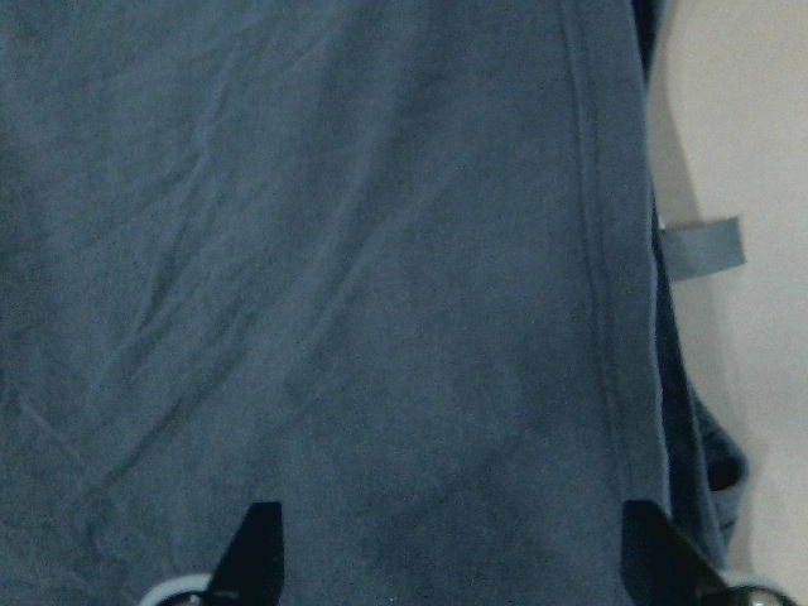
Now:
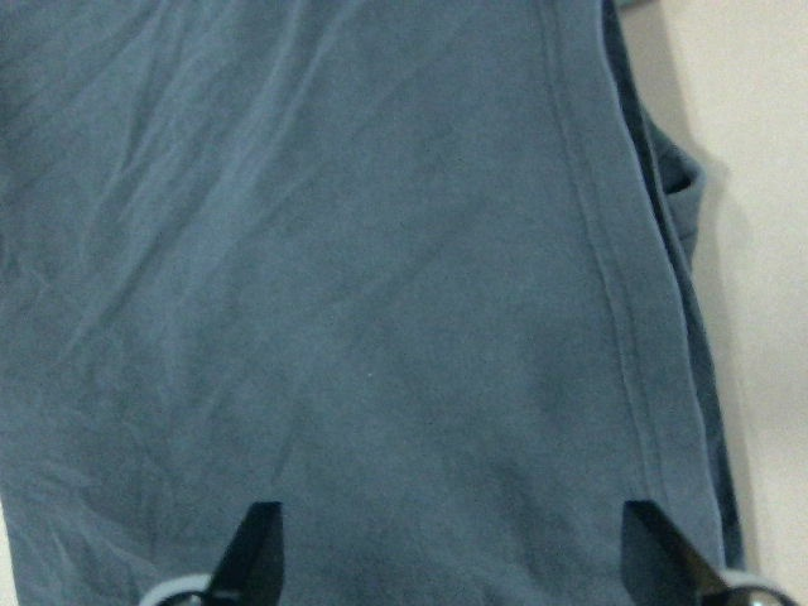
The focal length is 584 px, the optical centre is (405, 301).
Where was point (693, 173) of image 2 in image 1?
[740, 462]
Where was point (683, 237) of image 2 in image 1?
[725, 525]
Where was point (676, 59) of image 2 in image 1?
[728, 336]
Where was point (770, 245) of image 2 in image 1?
out of view
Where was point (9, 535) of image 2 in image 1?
out of view
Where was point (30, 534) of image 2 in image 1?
out of view
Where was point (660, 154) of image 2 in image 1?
[707, 433]
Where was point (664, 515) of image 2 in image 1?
on the gripper
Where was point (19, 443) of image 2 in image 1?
out of view
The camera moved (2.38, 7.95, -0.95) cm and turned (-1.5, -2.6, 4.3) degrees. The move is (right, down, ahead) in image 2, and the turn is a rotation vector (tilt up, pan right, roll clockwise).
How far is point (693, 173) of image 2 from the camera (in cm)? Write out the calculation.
In image 1: (740, 462)
Lens distortion: small
Corrected for the turn = (740, 462) rotated by (1.5, 2.6, -4.3) degrees = (785, 423)
Shift in y = 423 - 173 = 250 px
Pixels from centre = 423 - 301 = 122 px
Depth = (focal length * move down - pixels from centre * move ahead) / shift = (584 * 7.95 - 122 * (-0.95)) / 250 = (4642.8 - (-115.9)) / 250 = 4758.7 / 250 = 19.0 cm
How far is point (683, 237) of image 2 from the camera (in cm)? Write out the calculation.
In image 1: (725, 525)
Lens distortion: small
Corrected for the turn = (725, 525) rotated by (1.5, 2.6, -4.3) degrees = (773, 487)
Shift in y = 487 - 237 = 250 px
Pixels from centre = 487 - 301 = 186 px
Depth = (focal length * move down - pixels from centre * move ahead) / shift = (584 * 7.95 - 186 * (-0.95)) / 250 = (4642.8 - (-176.7)) / 250 = 4819.5 / 250 = 19.3 cm
